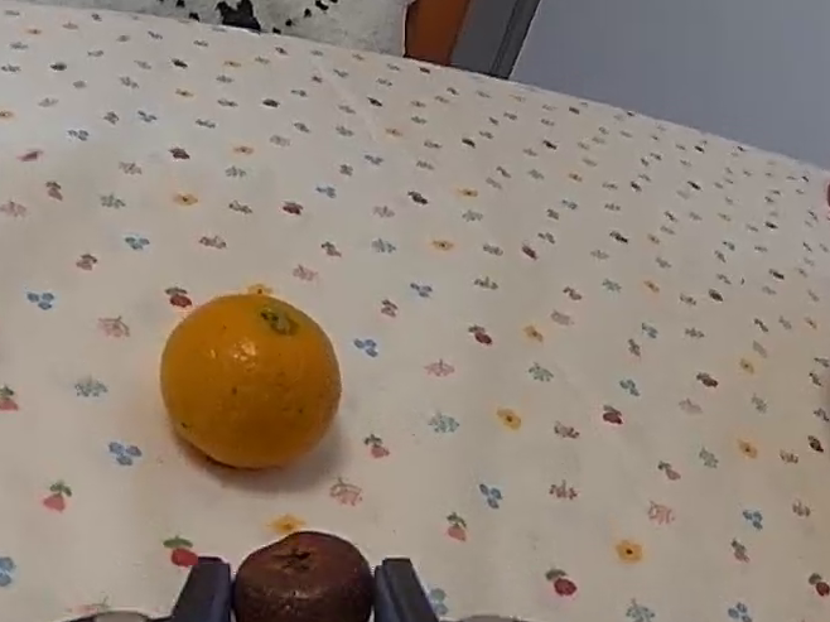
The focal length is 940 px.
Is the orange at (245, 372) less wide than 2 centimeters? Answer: No.
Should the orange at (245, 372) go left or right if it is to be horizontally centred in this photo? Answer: Right.
